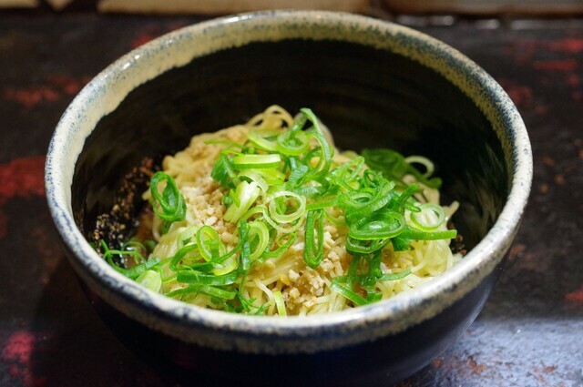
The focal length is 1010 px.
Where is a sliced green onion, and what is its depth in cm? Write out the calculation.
Pixel: (203, 290)
Opposite edges: (166, 293), (236, 293)
Span in the image = 236 - 166 = 70 px
Physical span ~ 2.4 cm
Distance from the camera = focal length * physical span / span in the image = 1010 * 2.4 / 70 = 34.6 cm
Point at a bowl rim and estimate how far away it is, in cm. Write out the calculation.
Pixel: (289, 327)
Opposite edges: (52, 210), (529, 185)
Span in the image = sqrt((529 - 52)**2 + (210 - 185)**2) = 478 px
Physical span ~ 15.0 cm
Distance from the camera = focal length * physical span / span in the image = 1010 * 15.0 / 478 = 31.7 cm
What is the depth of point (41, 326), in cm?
39.2
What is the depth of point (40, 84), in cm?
51.1
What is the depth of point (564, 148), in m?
0.466
